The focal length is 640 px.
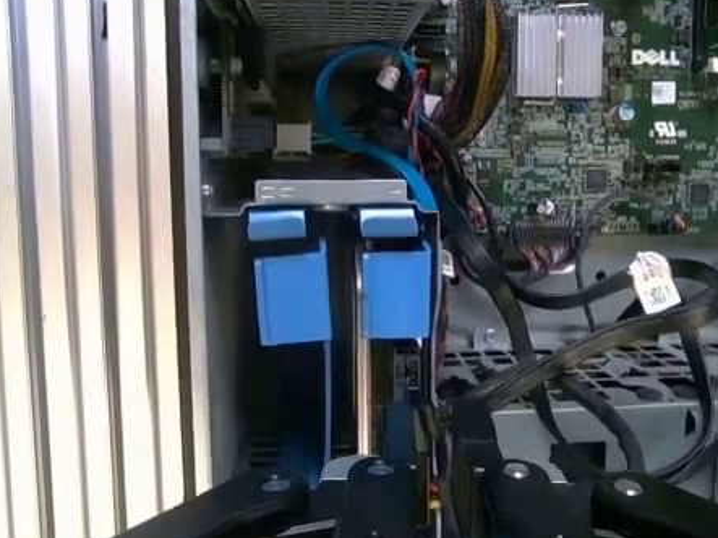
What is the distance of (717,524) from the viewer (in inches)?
3.69

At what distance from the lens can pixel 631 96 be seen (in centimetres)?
31.9

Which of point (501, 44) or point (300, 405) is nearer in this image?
point (501, 44)

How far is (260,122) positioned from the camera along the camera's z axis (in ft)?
0.66

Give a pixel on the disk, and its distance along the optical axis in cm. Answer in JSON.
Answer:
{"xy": [389, 371], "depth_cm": 20.1}

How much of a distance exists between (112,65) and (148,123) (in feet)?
0.11

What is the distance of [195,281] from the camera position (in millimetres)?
175

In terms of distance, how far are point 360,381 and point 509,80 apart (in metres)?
0.19

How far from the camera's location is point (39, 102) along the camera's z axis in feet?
1.07

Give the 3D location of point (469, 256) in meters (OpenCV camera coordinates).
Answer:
(0.039, -0.004, 0.227)

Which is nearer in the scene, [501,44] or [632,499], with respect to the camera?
[632,499]

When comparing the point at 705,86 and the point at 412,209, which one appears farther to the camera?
the point at 705,86

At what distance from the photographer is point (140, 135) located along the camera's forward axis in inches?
13.07

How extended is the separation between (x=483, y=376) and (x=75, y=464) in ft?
0.74

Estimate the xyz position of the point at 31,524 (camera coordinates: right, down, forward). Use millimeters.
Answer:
(-177, 138, 359)

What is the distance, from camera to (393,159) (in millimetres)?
235

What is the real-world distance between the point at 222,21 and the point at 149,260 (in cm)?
18.0

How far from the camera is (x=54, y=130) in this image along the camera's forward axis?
32.8 cm
